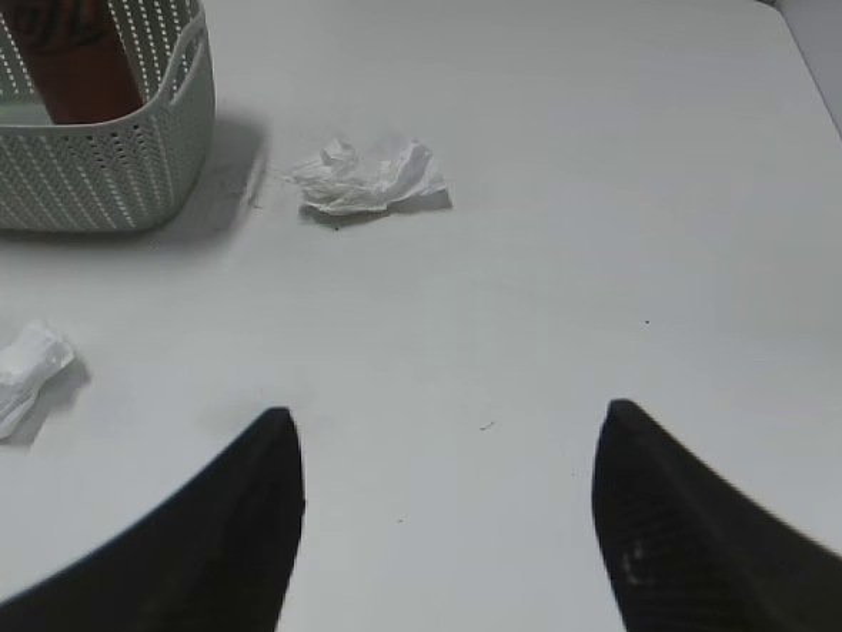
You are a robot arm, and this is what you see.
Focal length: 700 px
<question>The cola: offset from the fingertips, in the hand frame (centimeters)?</question>
<answer>Left 19.4 centimetres / up 4.4 centimetres / forward 30.8 centimetres</answer>
